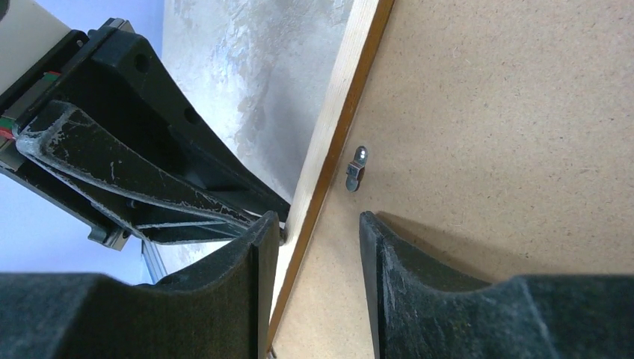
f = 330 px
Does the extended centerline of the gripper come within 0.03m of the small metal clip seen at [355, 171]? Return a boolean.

True

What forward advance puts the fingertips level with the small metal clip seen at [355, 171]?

I'd say 21mm.

